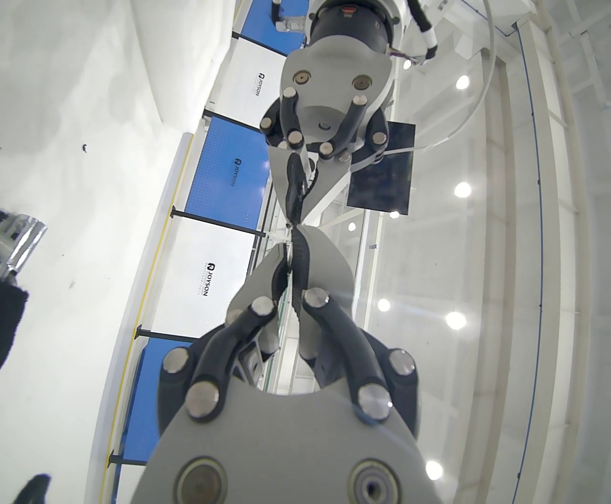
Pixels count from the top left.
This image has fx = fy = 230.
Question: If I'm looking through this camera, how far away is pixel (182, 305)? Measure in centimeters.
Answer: Looks like 273.5 cm.

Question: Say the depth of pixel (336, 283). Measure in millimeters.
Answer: I'd say 95 mm.

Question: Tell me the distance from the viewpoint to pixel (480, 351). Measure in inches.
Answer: It's roughly 130.1 in from the lens.

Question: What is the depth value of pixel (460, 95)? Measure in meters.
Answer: The depth is 3.706 m.

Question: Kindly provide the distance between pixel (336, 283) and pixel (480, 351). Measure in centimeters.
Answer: Roughly 460.9 cm.

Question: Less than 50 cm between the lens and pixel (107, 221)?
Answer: yes

